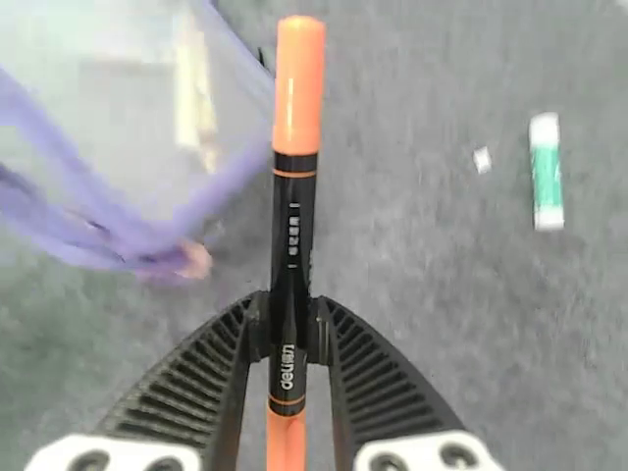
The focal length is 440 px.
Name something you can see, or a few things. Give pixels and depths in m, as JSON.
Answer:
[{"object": "glue stick", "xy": [547, 170], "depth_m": 0.328}, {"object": "small white scrap", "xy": [481, 160], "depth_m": 0.343}, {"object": "orange-capped black marker", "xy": [295, 167], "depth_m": 0.117}]

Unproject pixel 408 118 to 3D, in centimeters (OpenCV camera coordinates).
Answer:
(7.6, -8.7, 34.3)

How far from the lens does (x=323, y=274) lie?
1.045 feet

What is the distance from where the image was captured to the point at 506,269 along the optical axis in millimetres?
332

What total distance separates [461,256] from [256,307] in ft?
0.794

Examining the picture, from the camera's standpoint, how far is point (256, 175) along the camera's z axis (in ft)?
1.067

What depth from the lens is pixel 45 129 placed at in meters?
0.312

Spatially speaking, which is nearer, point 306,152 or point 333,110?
point 306,152

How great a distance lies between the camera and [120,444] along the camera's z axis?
7.5 centimetres

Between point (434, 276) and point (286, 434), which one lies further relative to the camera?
point (434, 276)

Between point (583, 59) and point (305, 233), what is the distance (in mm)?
358

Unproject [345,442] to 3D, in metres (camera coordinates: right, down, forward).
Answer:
(0.007, 0.039, 0.083)

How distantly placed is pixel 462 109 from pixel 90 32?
286 millimetres

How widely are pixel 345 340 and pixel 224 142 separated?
0.243 m

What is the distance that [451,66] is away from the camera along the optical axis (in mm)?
352

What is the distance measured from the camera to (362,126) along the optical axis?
1.110 ft

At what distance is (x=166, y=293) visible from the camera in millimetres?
307
